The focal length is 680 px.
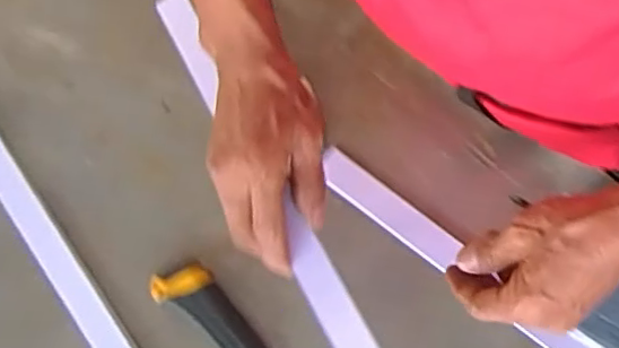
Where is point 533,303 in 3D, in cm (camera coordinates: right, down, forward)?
(13.3, 7.7, 38.2)

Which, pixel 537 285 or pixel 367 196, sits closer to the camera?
pixel 537 285

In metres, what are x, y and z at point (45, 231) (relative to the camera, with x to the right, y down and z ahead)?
(-0.207, 0.047, 0.593)

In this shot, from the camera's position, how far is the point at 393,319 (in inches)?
21.09

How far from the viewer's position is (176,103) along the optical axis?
1.989 feet

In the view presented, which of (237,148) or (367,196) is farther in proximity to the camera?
(367,196)

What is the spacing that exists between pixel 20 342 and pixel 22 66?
23.7cm

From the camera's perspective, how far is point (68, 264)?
1.916 feet

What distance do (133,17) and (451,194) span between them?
0.320 metres

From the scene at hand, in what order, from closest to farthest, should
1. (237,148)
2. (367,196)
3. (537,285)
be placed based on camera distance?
(537,285), (237,148), (367,196)

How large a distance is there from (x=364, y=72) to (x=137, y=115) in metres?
0.194

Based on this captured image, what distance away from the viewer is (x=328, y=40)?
0.594 meters

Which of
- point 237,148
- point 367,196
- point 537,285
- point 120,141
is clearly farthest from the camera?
point 120,141

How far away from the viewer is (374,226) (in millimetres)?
551

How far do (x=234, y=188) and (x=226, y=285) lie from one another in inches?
5.56

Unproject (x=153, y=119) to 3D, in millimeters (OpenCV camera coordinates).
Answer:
(-126, -45, 603)

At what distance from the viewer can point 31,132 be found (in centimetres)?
62.2

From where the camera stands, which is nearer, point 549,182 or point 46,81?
point 549,182

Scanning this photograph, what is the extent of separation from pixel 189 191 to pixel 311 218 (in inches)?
6.17

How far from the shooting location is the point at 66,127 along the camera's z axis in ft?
2.025

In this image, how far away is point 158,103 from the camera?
1.992 feet

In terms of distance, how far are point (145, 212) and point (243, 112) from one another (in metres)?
0.176

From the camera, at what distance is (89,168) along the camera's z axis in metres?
0.600
